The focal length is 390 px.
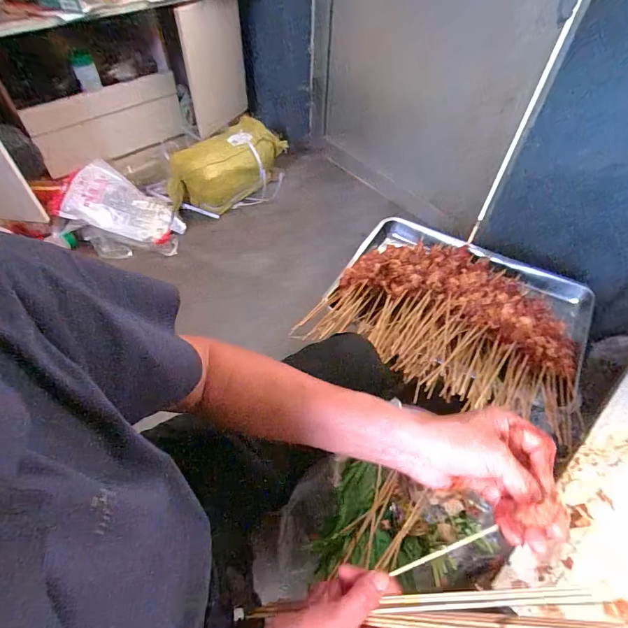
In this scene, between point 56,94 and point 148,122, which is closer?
point 56,94

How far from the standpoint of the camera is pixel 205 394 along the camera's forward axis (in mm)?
373

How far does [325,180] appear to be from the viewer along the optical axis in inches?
58.18

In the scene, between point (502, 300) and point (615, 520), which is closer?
point (615, 520)

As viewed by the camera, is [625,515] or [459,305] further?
[459,305]

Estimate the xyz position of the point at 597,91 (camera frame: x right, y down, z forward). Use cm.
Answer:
(61.8, -48.4, 85.5)

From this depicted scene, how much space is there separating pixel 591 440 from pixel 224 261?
103.0 centimetres

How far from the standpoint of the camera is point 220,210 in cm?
130.6

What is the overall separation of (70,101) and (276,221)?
660mm

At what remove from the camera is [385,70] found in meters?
1.357

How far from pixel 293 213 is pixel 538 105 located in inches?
29.92

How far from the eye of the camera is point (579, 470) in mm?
387

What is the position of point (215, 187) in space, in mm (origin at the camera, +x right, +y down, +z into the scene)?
(-315, -402, 1251)

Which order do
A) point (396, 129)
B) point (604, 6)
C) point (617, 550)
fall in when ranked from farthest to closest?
point (396, 129)
point (604, 6)
point (617, 550)

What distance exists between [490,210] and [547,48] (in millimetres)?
402

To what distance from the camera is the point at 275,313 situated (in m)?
1.129

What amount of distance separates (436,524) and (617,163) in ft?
2.902

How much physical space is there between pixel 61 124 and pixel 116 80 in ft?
0.650

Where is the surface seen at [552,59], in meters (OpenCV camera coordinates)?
(0.545, -0.580, 0.896)

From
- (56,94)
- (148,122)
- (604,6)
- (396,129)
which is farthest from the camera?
(396,129)

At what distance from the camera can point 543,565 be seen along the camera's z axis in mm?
338

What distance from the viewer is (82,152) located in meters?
1.187

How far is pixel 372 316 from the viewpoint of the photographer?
2.346 feet
